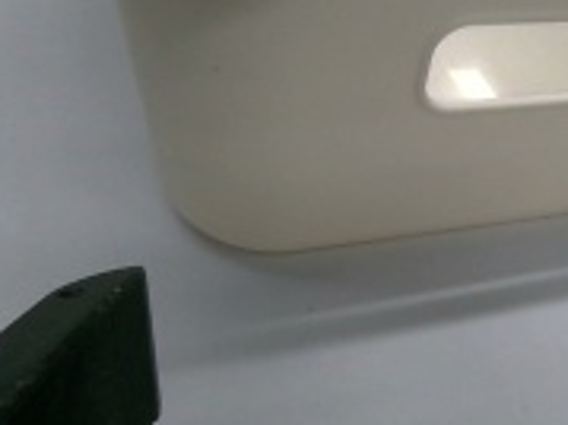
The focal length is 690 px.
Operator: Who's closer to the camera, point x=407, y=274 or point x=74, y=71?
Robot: Point x=407, y=274.
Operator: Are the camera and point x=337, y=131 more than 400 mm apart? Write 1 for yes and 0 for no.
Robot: 0
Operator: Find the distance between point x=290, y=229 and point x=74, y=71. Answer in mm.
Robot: 111 mm.
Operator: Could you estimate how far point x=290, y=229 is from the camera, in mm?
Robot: 185 mm.
